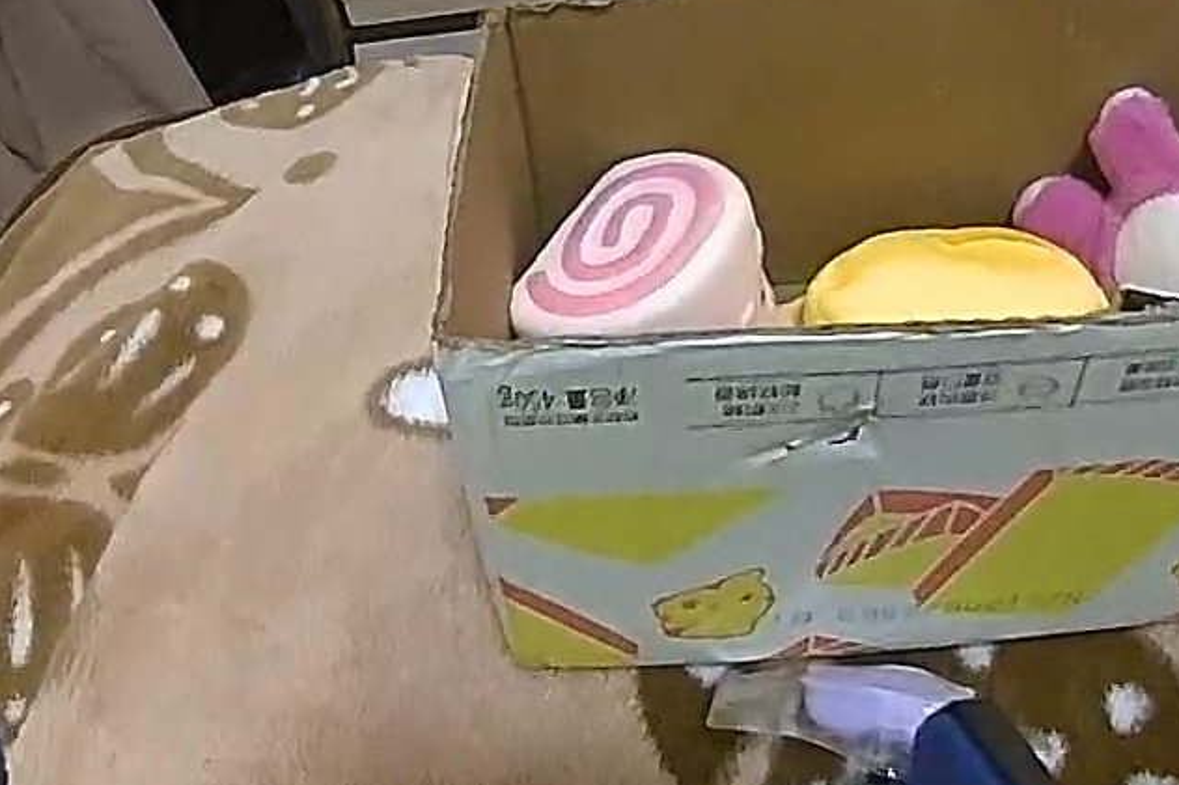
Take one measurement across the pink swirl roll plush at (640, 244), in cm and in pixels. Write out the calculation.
Actual size ~ 5.9 cm
Edges: (544, 249), (762, 238)
Size in pixels = sqrt((762 - 544)**2 + (249 - 238)**2) = 218 px
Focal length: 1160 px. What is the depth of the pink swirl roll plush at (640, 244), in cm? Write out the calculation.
Distance from the camera = focal length * actual size / size in pixels = 1160 * 5.9 / 218 = 31.4 cm
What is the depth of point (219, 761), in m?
0.285
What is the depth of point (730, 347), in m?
0.196
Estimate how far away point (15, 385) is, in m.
0.432
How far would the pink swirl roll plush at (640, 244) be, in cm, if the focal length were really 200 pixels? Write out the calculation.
Distance from the camera = focal length * actual size / size in pixels = 200 * 5.9 / 218 = 5.4 cm
